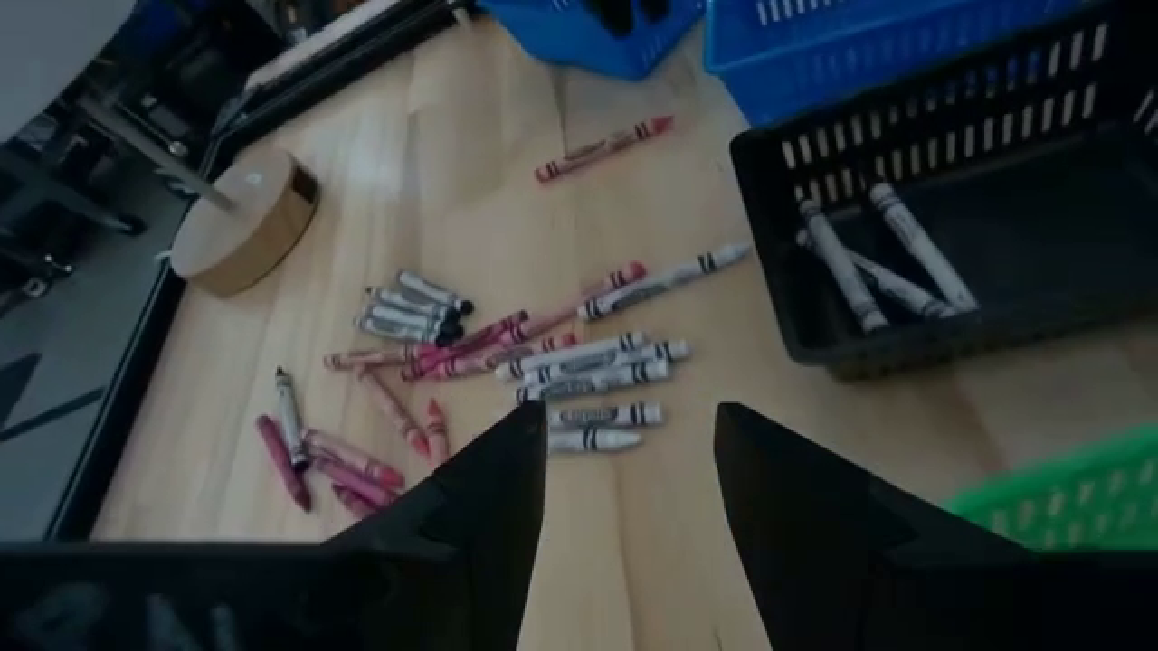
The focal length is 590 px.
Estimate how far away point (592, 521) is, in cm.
24.7
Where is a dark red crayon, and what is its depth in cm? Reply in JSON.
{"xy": [266, 425], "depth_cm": 36.8}
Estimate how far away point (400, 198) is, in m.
0.45
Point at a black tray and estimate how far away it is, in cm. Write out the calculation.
Pixel: (1006, 138)
Endpoints: (939, 67), (1015, 343)
Size in the image = √((1015 − 939)² + (343 − 67)²) = 286 px
Physical size ≈ 10.8 cm
Distance from the camera = focal length × physical size / size in the image = 590 × 10.8 / 286 = 22.3 cm
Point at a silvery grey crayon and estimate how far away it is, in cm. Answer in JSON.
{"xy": [901, 223], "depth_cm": 23.1}
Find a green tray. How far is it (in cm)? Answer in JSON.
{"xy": [1075, 503], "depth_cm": 15.1}
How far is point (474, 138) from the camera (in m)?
0.44
